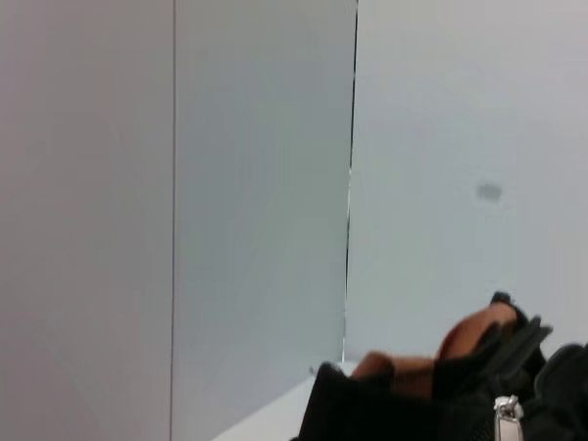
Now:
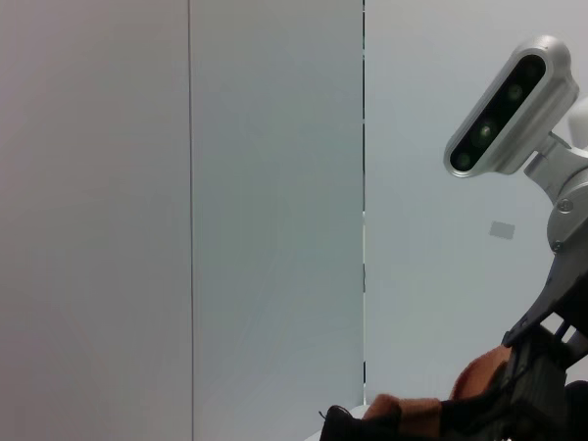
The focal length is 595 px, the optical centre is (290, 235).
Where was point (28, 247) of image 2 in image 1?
[4, 187]
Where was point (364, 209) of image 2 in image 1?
[352, 165]
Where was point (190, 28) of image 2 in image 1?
out of view
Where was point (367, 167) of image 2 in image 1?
[357, 122]
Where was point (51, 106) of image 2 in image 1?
[29, 37]
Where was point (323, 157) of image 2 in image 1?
[314, 109]
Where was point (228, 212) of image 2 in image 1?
[215, 161]
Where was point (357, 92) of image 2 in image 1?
[351, 43]
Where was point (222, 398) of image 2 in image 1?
[203, 350]
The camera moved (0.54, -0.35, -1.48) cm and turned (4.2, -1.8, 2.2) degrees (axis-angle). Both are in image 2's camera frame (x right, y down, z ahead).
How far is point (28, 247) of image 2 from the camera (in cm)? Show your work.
Same point in image 1: (4, 187)
Lens distortion: small
With the camera's turn undone = (4, 187) rotated by (-4.2, 1.8, -2.2) degrees = (27, 242)
Disparity in y = 242 − 247 = -5 px, too small to triangulate
Depth ≈ 43.4 cm
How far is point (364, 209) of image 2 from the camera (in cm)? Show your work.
Same point in image 1: (352, 165)
Lens distortion: small
With the camera's turn undone = (352, 165) rotated by (-4.2, 1.8, -2.2) degrees = (369, 206)
Disparity in x = 369 − 364 = 5 px, too small to triangulate
Depth ≈ 91.6 cm
